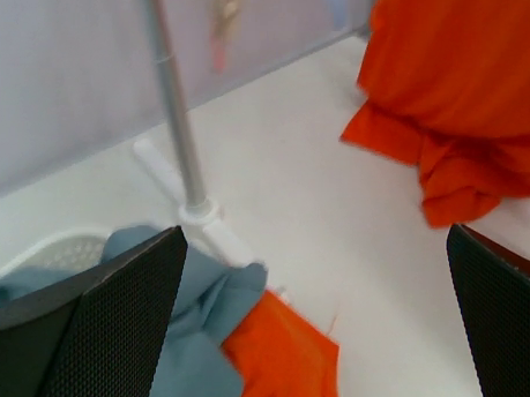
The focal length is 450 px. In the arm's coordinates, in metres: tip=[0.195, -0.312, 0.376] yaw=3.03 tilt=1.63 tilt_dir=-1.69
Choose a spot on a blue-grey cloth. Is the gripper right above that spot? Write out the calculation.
Blue-grey cloth: pixel (198, 387)
Spot straight below the gripper: below the image
Error right in the image ≈ -0.099 m
Error up in the image ≈ 0.028 m
Image right, in the arm's axes = (cos(yaw), sin(yaw)) = (cos(3.03), sin(3.03)) = (-0.994, 0.111)
Image up, in the arm's axes = (-sin(yaw), cos(yaw)) = (-0.111, -0.994)
Move = error right × image right + error up × image up = -0.099 × (-0.994, 0.111) + 0.028 × (-0.111, -0.994) = (0.095, -0.039) m
Goal = tip + move = (0.195, -0.312) + (0.095, -0.039) = (0.290, -0.351) m
Distance to move = √(0.095² + (-0.039)²) = 0.103 m
Lined up (within 0.02 m)? 0.103 ≥ 0.02, so no
